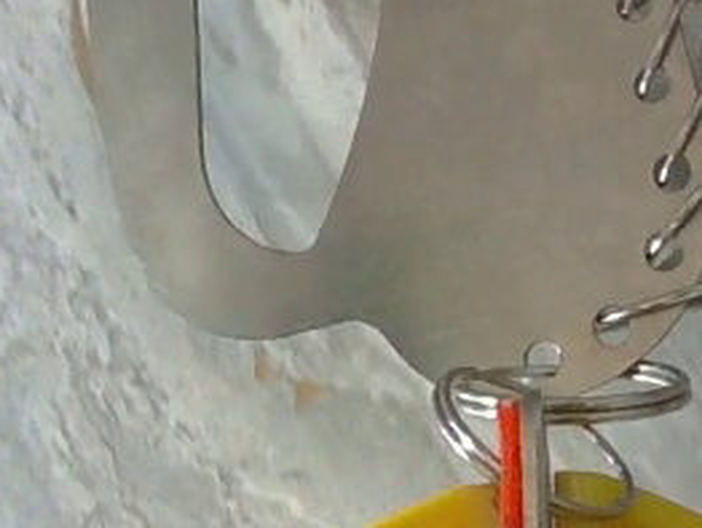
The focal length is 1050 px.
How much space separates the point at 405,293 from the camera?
0.146 meters

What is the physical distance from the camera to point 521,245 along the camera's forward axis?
0.137 metres

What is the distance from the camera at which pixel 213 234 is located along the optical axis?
0.160 m

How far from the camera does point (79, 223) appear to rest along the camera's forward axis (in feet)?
0.552

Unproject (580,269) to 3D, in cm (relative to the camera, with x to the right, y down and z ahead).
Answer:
(2.9, 0.1, 13.2)

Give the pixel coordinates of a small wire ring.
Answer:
(558, 406)

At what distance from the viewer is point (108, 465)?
0.543 ft

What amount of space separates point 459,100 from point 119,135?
0.181 ft

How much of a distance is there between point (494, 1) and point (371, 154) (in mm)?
28

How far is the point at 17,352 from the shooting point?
172 millimetres

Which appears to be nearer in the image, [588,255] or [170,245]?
[588,255]

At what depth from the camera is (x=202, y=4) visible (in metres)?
0.161

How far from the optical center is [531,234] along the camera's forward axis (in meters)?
0.136

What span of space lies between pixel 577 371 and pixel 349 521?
0.132 ft

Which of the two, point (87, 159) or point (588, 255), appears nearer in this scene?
point (588, 255)

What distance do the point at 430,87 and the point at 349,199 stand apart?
20 millimetres

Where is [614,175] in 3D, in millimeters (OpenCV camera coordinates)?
(34, -11, 130)

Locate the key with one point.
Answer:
(513, 521)
